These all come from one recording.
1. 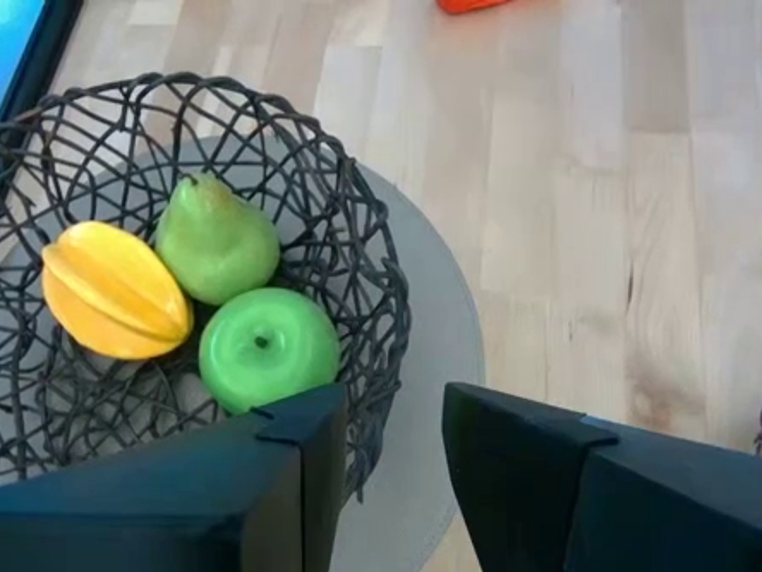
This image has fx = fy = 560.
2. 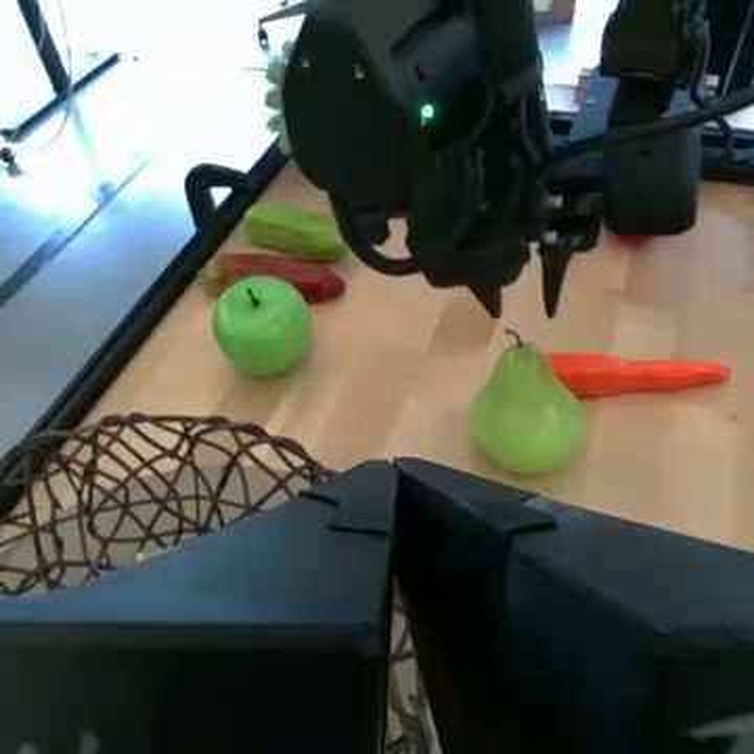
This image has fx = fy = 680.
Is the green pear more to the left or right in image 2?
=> right
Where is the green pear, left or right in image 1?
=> left
